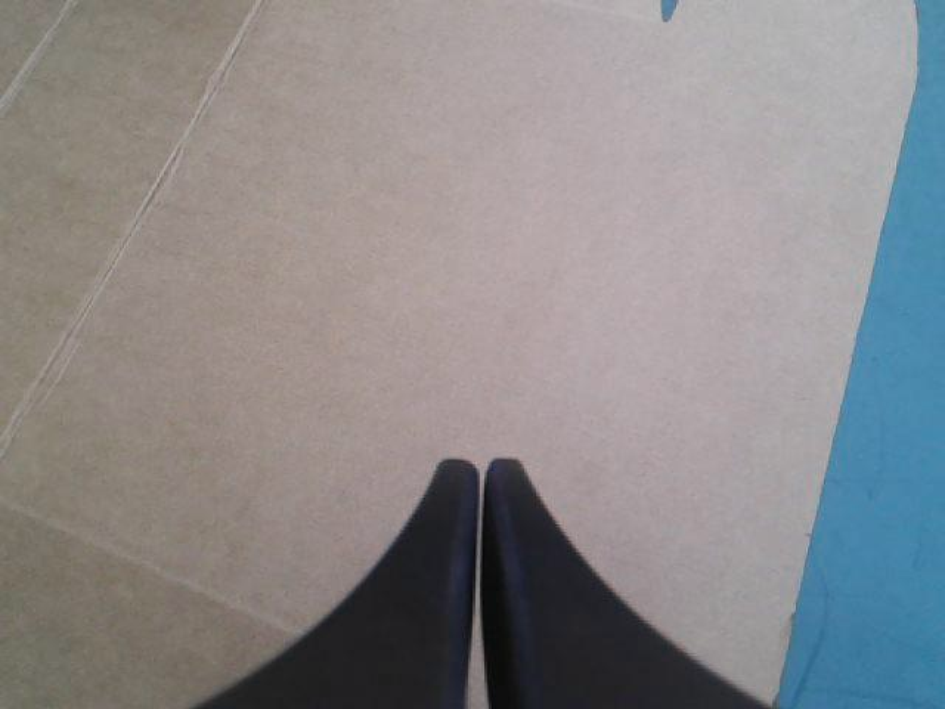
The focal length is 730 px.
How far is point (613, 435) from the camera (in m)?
0.26
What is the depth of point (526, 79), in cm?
31.2
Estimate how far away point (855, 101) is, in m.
0.29
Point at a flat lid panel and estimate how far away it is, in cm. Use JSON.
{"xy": [443, 222], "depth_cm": 29.2}
